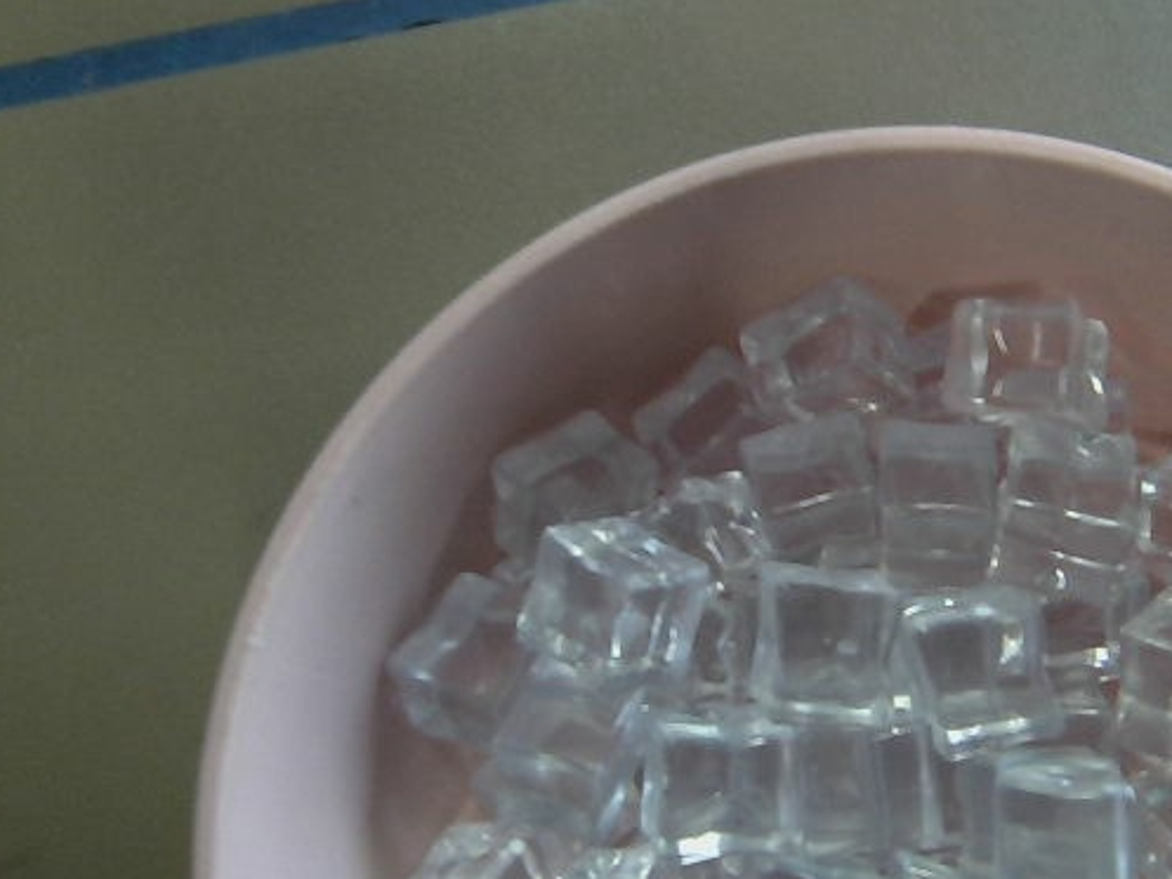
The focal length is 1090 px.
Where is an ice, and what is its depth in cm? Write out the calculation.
Location: (578, 472)
Opposite edges: (495, 509), (640, 447)
Apparent span = √((640 - 495)² + (509 - 447)²) = 158 px
True span ≈ 2.9 cm
Distance = focal length × true span / apparent span = 1090 × 2.9 / 158 = 20.0 cm
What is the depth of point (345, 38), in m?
0.256
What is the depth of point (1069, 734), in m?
0.193
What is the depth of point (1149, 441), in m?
0.201
